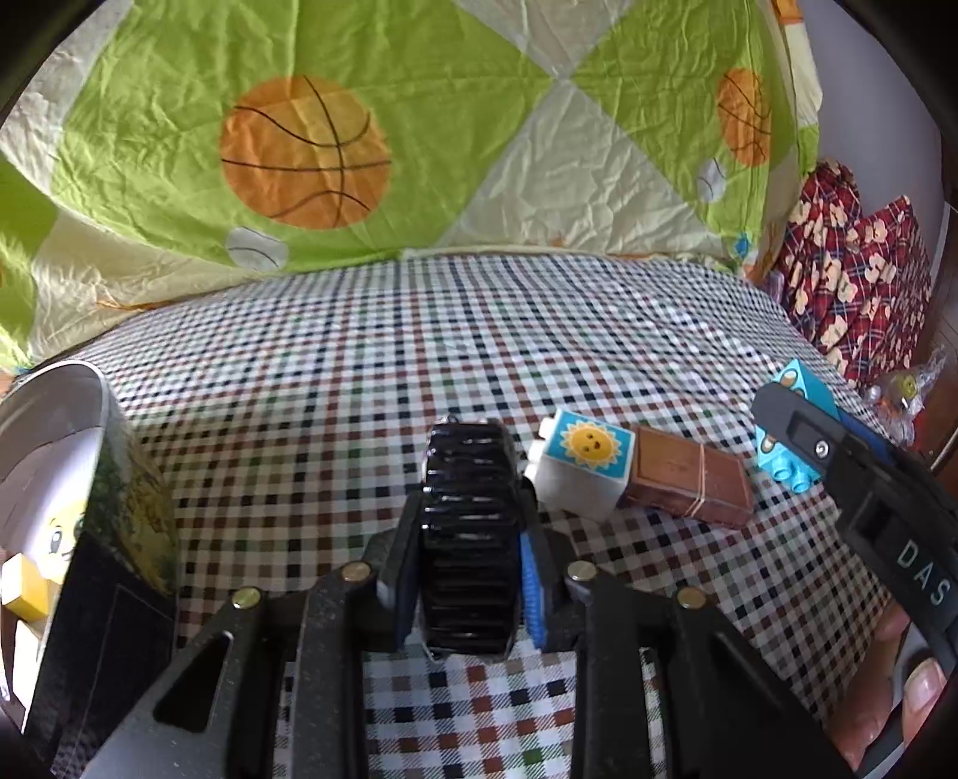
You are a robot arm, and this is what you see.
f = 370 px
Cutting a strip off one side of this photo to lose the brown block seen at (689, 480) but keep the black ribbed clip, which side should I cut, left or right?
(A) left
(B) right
(B) right
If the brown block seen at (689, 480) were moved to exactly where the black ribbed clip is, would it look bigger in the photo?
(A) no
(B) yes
(B) yes
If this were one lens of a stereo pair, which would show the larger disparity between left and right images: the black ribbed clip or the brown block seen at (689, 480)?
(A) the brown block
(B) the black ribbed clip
(B) the black ribbed clip
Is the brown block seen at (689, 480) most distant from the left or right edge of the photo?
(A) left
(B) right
(A) left
